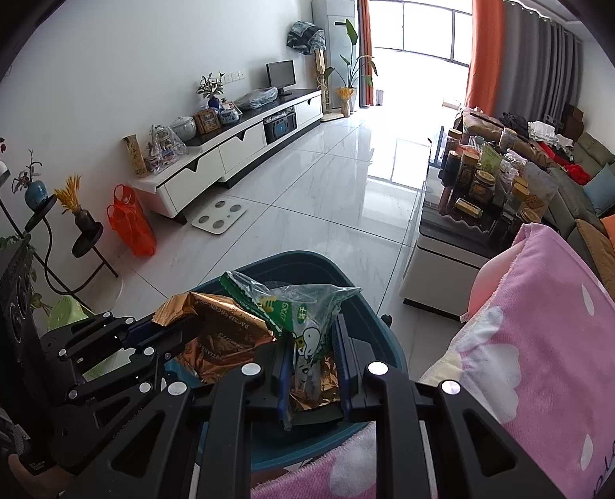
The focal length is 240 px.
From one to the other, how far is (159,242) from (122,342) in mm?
1431

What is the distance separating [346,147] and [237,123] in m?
1.000

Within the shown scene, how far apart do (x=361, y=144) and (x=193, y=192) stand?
1.543m

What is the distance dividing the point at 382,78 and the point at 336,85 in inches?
44.40

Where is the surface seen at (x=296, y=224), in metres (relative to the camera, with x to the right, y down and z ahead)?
(-0.057, -0.133, 1.310)

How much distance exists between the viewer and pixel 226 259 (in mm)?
1154

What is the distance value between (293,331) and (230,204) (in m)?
1.507

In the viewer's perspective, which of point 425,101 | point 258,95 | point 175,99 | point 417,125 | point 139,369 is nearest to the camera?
point 139,369

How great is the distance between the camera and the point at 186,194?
1.306 metres

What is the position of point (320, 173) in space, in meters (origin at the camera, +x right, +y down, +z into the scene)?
(0.095, -0.556, 1.708)

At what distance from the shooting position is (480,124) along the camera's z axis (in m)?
1.474

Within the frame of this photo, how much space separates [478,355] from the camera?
0.394 feet

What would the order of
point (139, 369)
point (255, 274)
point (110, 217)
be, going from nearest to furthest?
point (139, 369)
point (255, 274)
point (110, 217)

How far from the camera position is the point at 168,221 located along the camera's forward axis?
4.707 feet

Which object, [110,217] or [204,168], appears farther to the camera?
[204,168]

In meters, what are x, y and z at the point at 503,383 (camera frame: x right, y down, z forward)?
(0.132, 0.087, 0.103)

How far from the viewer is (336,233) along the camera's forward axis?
1252 mm

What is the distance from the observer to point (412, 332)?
81.6 centimetres

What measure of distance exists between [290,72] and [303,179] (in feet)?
5.030

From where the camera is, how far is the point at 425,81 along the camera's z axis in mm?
2760

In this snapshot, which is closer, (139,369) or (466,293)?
(139,369)

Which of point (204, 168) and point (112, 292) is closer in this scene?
point (112, 292)

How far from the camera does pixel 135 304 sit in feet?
3.252
